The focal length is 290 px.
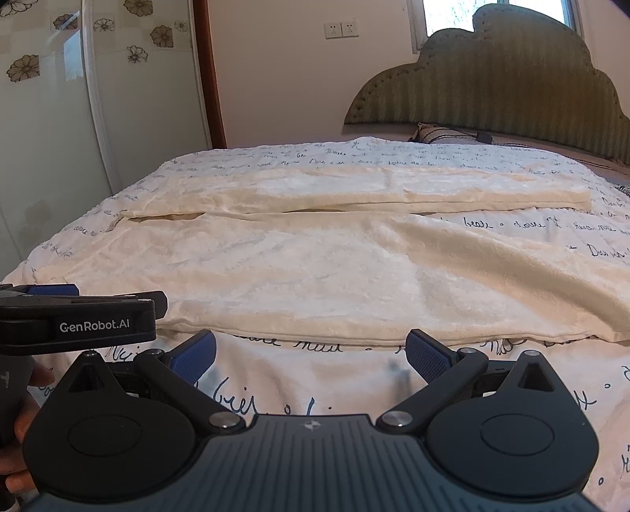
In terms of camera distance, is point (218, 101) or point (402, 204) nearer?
point (402, 204)

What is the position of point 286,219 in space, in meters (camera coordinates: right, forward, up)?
(-0.033, 0.348, 0.054)

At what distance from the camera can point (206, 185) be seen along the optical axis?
20.69 inches

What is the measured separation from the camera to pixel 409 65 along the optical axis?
115.7 cm

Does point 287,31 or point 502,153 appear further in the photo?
point 287,31

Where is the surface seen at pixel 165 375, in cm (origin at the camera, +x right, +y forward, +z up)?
(-4.3, 7.3, -3.2)

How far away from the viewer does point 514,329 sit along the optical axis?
165mm

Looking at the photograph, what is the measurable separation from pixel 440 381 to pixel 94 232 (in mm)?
535

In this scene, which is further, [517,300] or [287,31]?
[287,31]

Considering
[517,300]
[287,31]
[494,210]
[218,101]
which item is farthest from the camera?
[218,101]

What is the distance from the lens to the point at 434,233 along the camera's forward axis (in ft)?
0.913

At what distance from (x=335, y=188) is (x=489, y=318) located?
0.310 metres

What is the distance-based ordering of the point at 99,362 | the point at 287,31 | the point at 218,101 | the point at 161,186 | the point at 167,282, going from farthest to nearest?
the point at 218,101 > the point at 287,31 > the point at 161,186 > the point at 167,282 > the point at 99,362

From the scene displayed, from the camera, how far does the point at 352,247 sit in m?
0.289

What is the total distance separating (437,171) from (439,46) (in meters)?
1.136

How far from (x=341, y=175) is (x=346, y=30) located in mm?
1237

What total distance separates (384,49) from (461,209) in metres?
1.320

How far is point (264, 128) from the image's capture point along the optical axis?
5.085 feet

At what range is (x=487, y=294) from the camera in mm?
205

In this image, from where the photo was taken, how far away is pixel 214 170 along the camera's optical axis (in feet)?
2.038

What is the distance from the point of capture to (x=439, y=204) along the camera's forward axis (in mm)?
348

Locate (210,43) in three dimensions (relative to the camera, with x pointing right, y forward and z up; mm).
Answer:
(-598, 1271, 1278)

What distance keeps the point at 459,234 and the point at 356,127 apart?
1.372 meters
